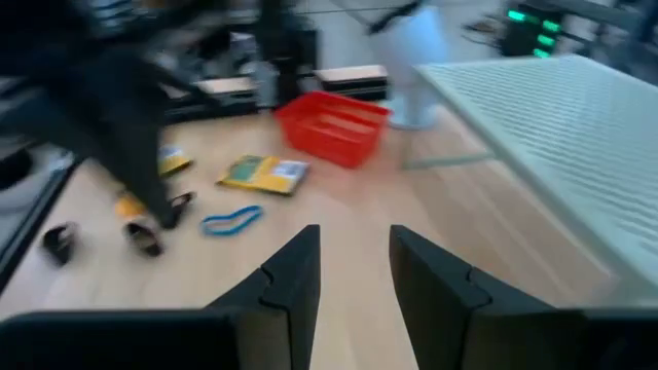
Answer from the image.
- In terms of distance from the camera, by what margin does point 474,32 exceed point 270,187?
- Roughly 127.3 in
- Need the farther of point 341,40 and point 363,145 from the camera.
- Point 341,40
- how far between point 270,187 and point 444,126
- Roughly 13.2 in
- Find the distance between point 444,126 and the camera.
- Roughly 23.2 in
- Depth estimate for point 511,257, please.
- Roughly 14.5 in
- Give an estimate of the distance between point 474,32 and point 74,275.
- Roughly 166.4 in
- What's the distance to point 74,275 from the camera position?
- Roughly 13.8 in
